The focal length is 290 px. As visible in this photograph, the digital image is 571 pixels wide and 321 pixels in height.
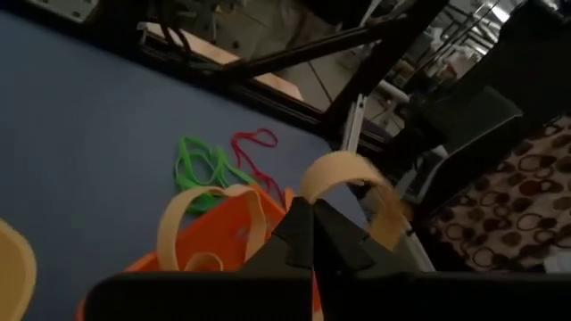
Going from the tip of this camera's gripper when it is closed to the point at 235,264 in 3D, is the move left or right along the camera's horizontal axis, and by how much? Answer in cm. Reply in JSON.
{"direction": "left", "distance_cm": 4.8}

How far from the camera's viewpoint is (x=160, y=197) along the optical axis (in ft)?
0.85

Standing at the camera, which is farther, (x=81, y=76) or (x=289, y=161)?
(x=289, y=161)

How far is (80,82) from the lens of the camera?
0.30 m

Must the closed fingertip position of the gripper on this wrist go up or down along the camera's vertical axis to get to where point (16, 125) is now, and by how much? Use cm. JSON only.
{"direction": "up", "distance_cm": 4.9}

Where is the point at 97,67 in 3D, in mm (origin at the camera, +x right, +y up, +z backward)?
(-221, 111, -333)

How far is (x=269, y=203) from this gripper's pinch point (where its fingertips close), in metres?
0.14

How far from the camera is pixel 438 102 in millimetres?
660

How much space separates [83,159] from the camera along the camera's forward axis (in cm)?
24.2

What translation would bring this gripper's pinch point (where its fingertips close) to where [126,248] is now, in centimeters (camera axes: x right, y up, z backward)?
(-12.9, -4.4, -10.2)

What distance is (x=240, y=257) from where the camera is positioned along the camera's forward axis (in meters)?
0.22

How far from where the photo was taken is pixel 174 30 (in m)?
0.41

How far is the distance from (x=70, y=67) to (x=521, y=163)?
221.5cm

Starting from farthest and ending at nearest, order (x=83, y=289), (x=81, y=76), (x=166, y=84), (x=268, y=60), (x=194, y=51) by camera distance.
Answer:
(x=194, y=51) → (x=268, y=60) → (x=166, y=84) → (x=81, y=76) → (x=83, y=289)

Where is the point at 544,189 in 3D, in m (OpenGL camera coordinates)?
(1.491, -0.154, -1.652)

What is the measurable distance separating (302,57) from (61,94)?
11.87 inches

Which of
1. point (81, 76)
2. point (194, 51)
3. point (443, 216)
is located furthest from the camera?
point (443, 216)

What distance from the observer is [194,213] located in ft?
0.87

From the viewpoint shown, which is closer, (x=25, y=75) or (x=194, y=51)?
(x=25, y=75)

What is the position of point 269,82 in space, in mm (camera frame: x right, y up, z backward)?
(-35, 161, -576)

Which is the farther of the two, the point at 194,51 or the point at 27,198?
the point at 194,51

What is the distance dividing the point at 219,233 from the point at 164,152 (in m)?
0.13

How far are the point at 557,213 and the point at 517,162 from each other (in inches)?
13.55

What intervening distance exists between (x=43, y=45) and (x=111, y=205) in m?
0.22

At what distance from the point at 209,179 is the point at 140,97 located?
0.441 ft

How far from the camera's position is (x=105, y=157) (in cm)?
25.6

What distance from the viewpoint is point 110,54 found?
0.36 meters
